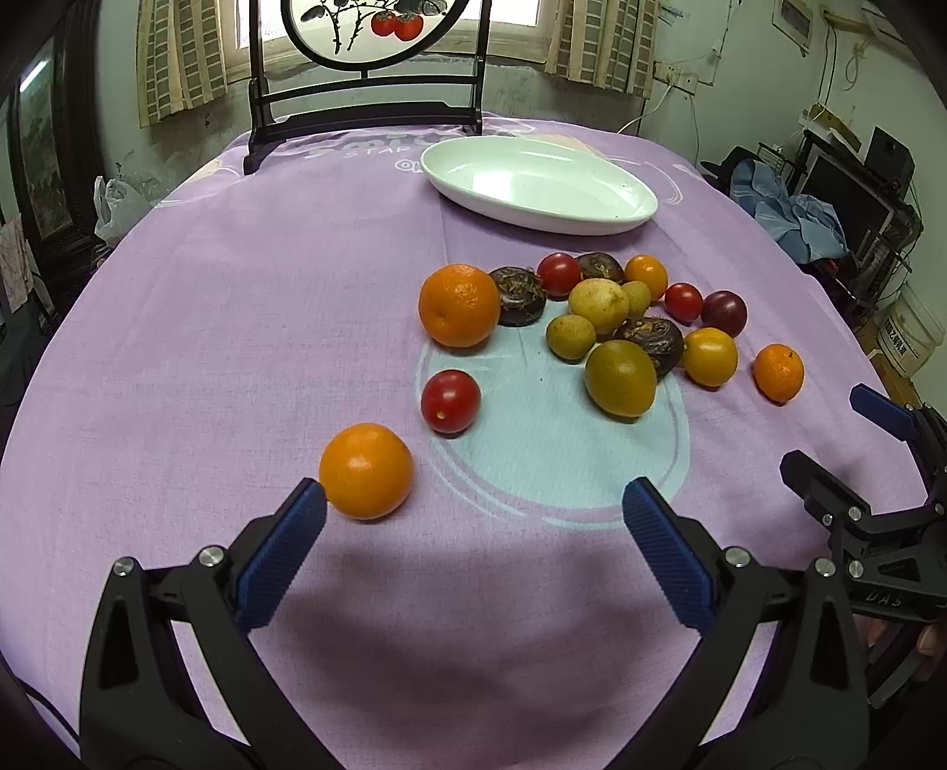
Operator: Compute the depth of the small red tomato at (451, 394) in camera coordinates.
a. 340 millimeters b. 159 millimeters
Robot: b
Operator: Please tell me whether the orange at (366, 466) or the white plate is farther from the camera.
a. the orange b. the white plate
Robot: b
Operator: Before the grasp: does the small red tomato at (451, 394) fit within a 50 millimeters grip aperture?
a. No b. Yes
Robot: b
